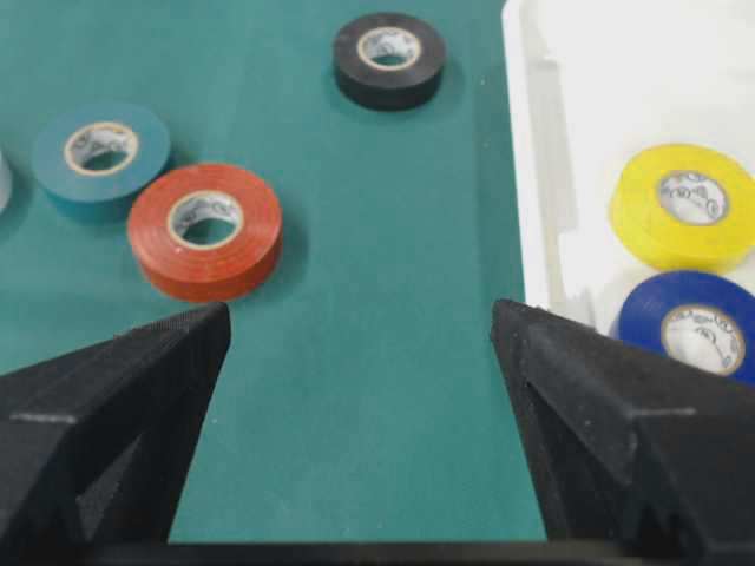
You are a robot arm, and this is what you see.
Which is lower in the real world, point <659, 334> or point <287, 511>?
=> point <287, 511>
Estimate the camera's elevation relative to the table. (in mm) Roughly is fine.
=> 312 millimeters
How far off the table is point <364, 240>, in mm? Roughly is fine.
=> 0 millimeters
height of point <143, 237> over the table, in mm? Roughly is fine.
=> 18 millimeters
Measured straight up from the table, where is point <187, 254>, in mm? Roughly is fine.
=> 17 millimeters
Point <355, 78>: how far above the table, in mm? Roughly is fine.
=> 18 millimeters
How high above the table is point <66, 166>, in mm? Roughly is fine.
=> 16 millimeters
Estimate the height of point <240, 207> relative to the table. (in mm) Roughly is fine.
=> 17 millimeters
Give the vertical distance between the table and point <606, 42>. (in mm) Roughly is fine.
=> 15 millimeters
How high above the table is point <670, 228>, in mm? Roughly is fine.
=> 22 millimeters
